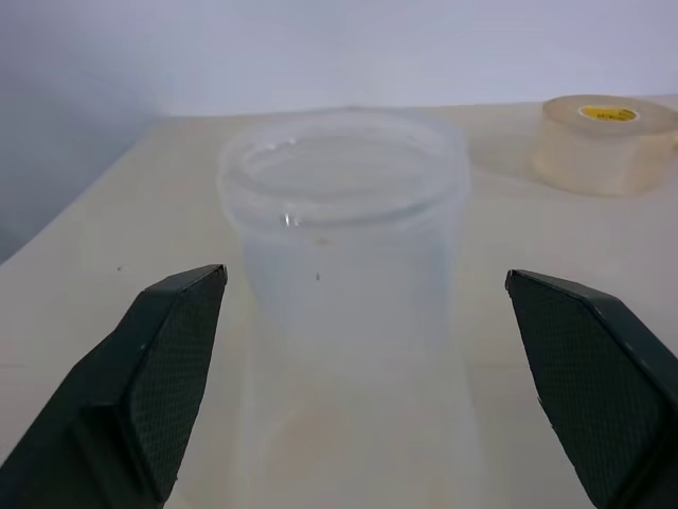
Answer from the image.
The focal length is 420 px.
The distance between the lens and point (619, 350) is 6.4 cm.
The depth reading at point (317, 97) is 54.4 cm.
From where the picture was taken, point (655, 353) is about 6.2 cm away.
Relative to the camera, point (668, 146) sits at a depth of 30.7 cm.
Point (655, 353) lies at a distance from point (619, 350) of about 0.5 cm.
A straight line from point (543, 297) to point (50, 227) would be 34.3 cm long.
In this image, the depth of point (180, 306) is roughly 7.2 cm.
